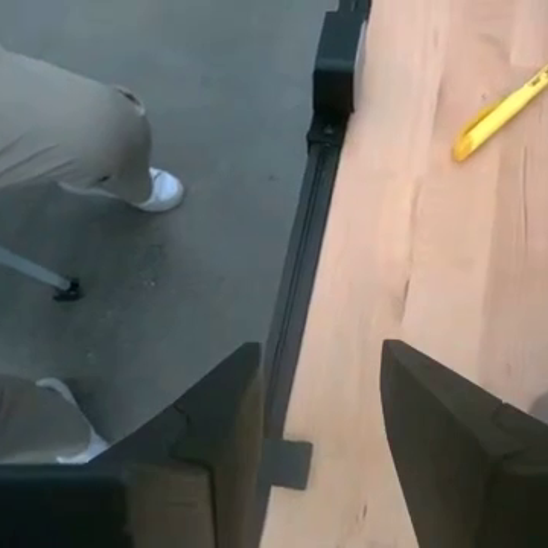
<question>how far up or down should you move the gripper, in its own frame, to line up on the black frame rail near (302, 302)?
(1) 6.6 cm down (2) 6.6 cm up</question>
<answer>1</answer>
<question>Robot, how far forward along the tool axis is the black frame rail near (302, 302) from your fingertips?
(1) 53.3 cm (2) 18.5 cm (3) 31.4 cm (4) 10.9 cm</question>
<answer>2</answer>
